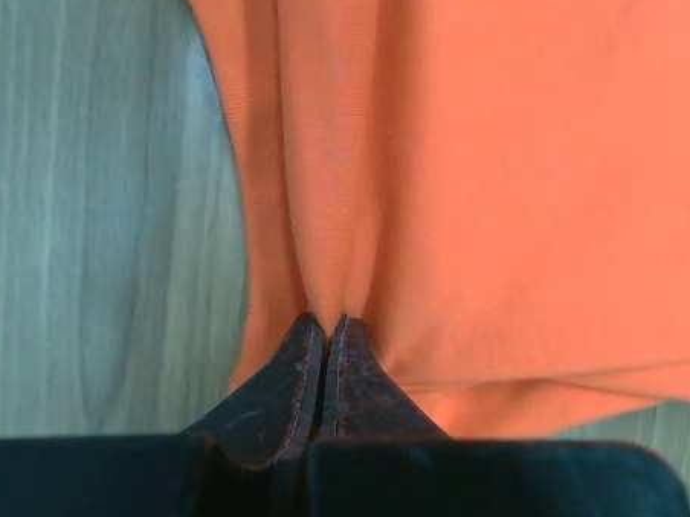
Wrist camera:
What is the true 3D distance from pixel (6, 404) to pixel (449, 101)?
The direct distance between pixel (6, 404) and pixel (449, 101) works out to 0.133 m.
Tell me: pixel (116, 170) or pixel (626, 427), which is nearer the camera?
The nearer to the camera, of pixel (116, 170) and pixel (626, 427), is pixel (116, 170).
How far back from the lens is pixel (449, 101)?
Measured from the camera, pixel (449, 101) is 0.150 m away.
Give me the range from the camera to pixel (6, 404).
The range from the camera to pixel (6, 404) is 0.147 m.
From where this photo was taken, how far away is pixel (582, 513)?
Pixel (582, 513) appears at a camera distance of 0.031 m.
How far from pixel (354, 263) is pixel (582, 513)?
As the crow flies, pixel (582, 513) to pixel (354, 263) is 0.121 m.
